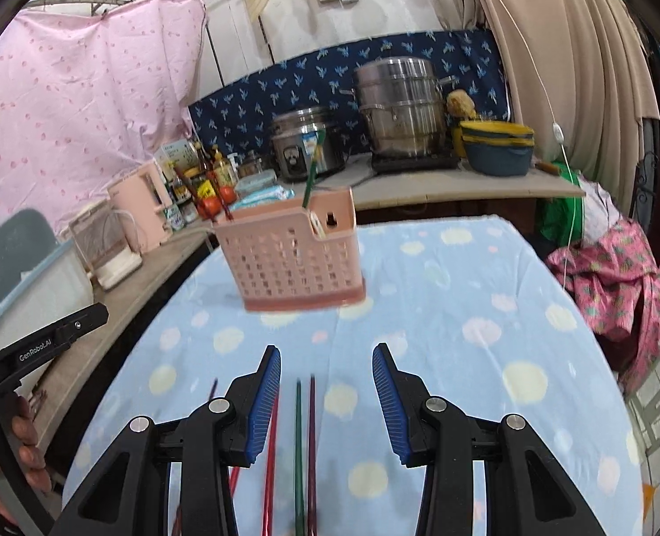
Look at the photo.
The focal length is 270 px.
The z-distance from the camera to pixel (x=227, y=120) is 1118 mm.
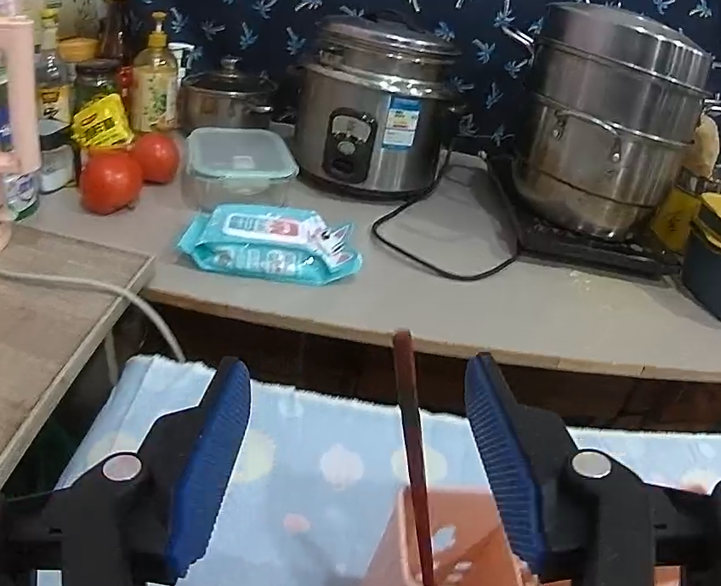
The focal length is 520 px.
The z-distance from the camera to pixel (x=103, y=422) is 378 mm.
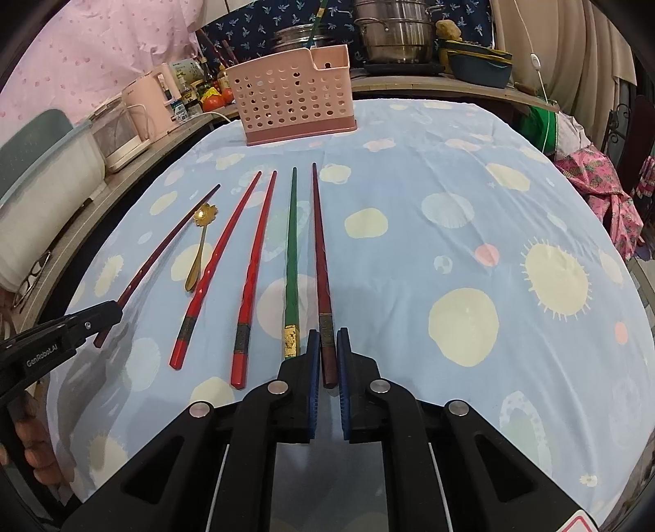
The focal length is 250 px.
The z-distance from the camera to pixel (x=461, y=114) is 361 mm.
